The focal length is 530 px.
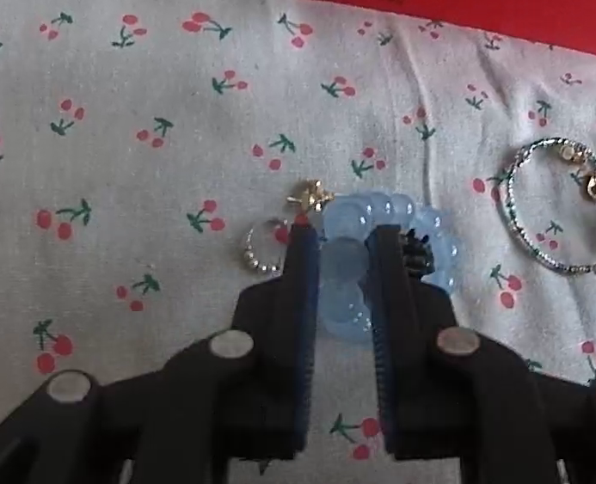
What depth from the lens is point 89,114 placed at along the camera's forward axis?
170 millimetres

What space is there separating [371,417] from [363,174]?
0.08 meters

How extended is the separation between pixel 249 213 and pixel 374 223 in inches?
2.27

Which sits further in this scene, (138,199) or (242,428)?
(138,199)

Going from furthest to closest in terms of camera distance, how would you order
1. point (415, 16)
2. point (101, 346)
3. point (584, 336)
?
point (415, 16) → point (584, 336) → point (101, 346)

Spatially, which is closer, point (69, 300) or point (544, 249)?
point (69, 300)

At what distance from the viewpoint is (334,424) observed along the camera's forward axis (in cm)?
15.8

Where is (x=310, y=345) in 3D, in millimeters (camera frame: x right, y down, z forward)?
(2, 18, 89)

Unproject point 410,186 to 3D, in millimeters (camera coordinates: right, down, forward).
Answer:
(40, -19, 185)

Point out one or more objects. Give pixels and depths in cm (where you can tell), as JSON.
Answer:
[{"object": "pale blue bead bracelet", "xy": [437, 247]}, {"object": "small ring", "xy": [265, 247]}, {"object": "gold earring", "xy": [309, 195], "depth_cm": 17.7}]

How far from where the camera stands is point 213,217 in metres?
0.17

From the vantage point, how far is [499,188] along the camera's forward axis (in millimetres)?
191

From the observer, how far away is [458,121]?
195 millimetres

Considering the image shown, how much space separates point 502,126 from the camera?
199 millimetres

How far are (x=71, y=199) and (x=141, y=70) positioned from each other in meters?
0.05

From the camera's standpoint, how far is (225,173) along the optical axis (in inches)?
6.84

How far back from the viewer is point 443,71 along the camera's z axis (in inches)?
7.90
